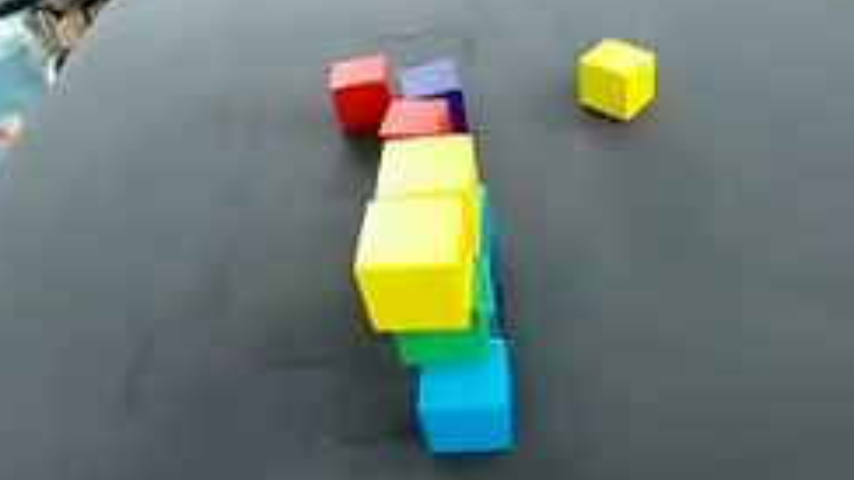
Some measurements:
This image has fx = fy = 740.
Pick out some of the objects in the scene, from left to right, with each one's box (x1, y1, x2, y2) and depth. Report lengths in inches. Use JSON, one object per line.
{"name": "red cube", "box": [329, 56, 396, 133], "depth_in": 15.1}
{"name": "yellow cube", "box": [354, 196, 476, 333], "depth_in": 8.2}
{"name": "yellow cube", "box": [374, 133, 483, 256], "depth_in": 9.2}
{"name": "red cube", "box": [378, 98, 452, 140], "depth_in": 13.9}
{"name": "green cube", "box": [396, 252, 497, 368], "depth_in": 9.7}
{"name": "purple cube", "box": [399, 60, 469, 133], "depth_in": 14.7}
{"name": "blue cube", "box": [416, 340, 514, 455], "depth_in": 9.8}
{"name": "yellow cube", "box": [578, 39, 654, 123], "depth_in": 14.4}

